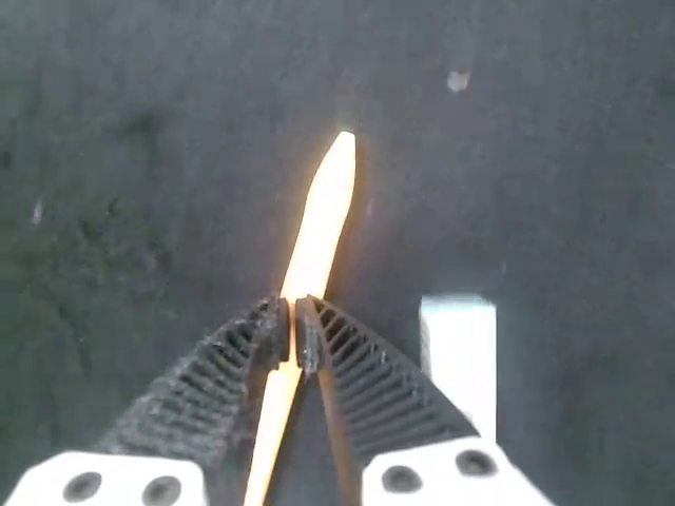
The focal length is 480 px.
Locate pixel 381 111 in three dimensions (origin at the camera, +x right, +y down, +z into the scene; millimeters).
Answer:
(13, -36, 128)

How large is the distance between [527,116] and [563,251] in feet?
0.13

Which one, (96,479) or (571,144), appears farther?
(571,144)

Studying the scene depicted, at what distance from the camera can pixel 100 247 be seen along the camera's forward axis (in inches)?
5.24

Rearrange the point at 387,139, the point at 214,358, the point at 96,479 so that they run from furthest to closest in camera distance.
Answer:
the point at 387,139 > the point at 214,358 > the point at 96,479

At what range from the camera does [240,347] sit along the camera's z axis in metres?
0.11

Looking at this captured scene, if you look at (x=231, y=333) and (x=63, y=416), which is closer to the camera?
(x=231, y=333)

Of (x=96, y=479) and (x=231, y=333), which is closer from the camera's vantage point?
(x=96, y=479)

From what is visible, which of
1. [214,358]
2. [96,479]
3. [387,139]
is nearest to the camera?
[96,479]

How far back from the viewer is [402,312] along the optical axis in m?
0.14

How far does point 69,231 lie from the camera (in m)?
0.13

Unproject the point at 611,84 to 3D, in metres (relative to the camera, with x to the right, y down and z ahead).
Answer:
(0.075, -0.043, 0.128)

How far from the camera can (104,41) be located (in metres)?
0.13

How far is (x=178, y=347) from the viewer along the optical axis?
0.14 metres

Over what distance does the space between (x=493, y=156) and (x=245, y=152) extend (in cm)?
6.7

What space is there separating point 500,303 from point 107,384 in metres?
0.11

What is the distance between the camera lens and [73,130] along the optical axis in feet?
0.42

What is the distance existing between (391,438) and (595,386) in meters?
0.08

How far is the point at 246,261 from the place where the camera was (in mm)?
133

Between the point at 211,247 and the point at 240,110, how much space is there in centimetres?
3.8

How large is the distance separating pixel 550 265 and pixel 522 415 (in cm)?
4.4

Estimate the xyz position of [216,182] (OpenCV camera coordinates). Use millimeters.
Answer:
(-31, -17, 131)

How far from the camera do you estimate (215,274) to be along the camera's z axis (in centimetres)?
13.4
